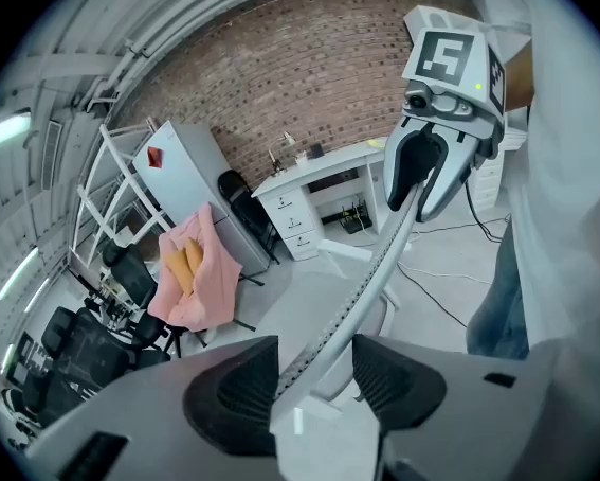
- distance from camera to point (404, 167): 0.16 meters
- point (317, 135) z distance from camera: 1.39 meters
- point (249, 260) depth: 1.51 meters
